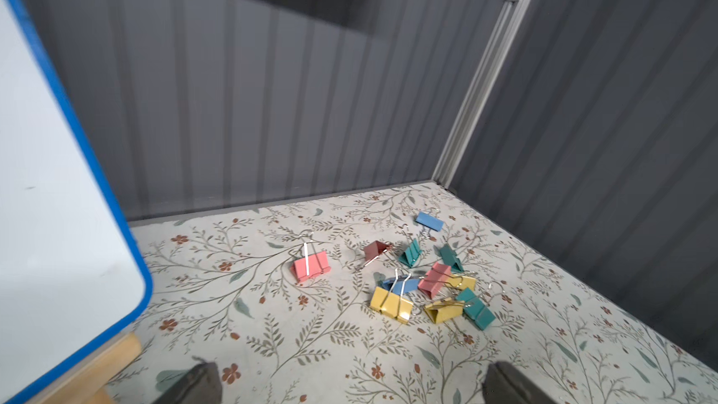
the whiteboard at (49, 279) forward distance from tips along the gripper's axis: 5.8 cm
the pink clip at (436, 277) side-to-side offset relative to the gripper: right 12.5 cm
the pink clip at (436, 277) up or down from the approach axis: down
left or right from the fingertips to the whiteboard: left
